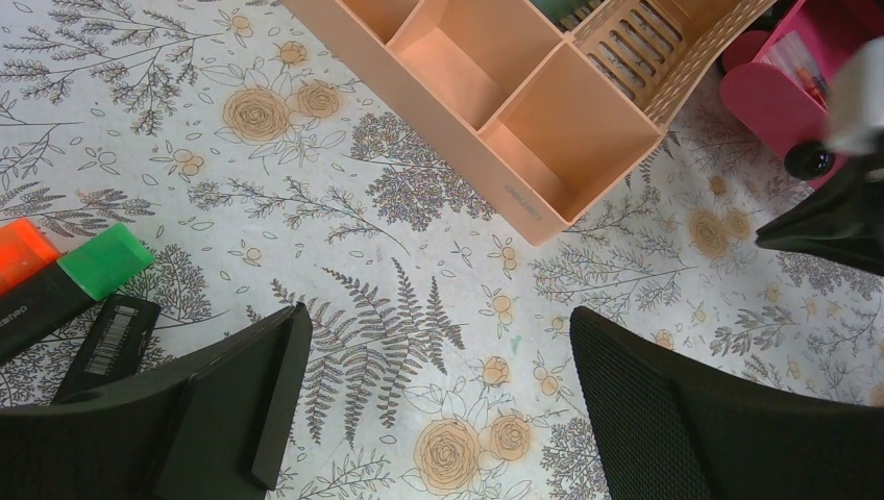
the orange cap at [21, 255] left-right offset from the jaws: 0.196 metres to the left
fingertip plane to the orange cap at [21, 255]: 0.051 metres
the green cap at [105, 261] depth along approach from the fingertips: 0.055 metres
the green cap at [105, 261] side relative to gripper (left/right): left
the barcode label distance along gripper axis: 0.022 metres
